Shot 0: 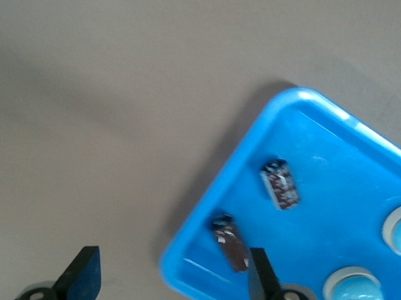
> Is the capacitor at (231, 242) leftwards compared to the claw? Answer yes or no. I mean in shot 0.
no
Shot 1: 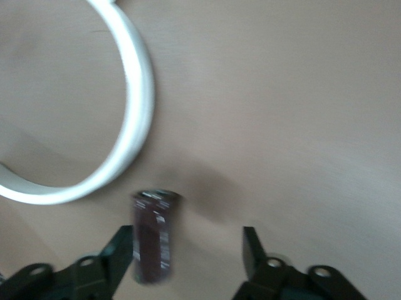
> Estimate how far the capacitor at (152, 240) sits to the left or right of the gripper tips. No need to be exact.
left 1 inch
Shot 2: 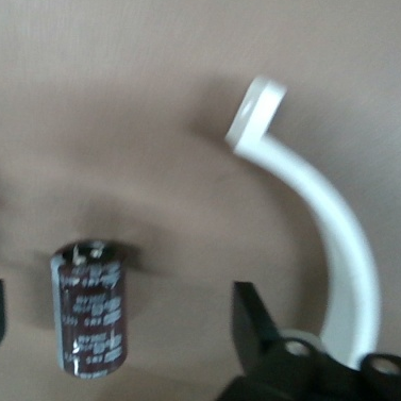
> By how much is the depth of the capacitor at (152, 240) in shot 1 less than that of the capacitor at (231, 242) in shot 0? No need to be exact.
8 inches
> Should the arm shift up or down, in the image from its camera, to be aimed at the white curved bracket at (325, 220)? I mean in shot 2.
up
